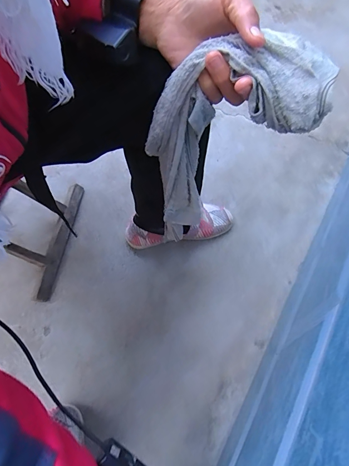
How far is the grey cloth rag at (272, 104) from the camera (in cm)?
36.2
